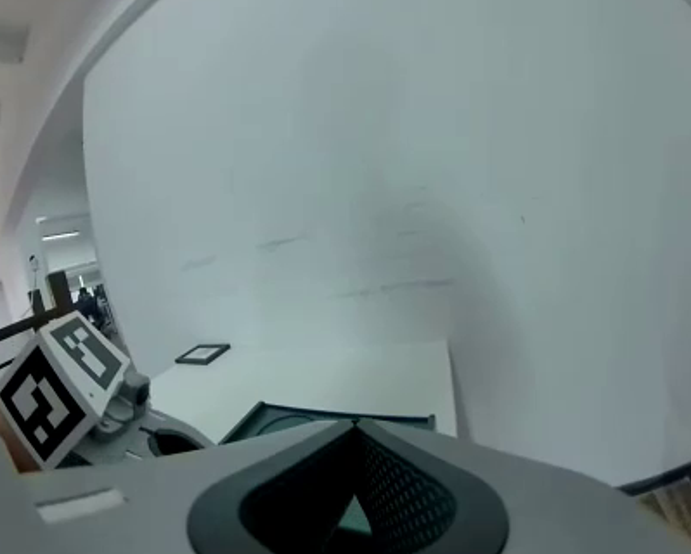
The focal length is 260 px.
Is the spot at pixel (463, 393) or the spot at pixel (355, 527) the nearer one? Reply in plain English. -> That would be the spot at pixel (355, 527).
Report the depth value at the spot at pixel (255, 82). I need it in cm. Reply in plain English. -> Depth: 56.6cm.
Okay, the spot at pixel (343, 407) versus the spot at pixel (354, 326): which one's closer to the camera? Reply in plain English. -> The spot at pixel (343, 407) is closest.
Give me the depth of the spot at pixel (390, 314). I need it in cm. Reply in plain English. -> About 58.7cm from the camera.
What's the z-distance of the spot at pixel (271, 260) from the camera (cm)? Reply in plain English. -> That's 65.7cm.
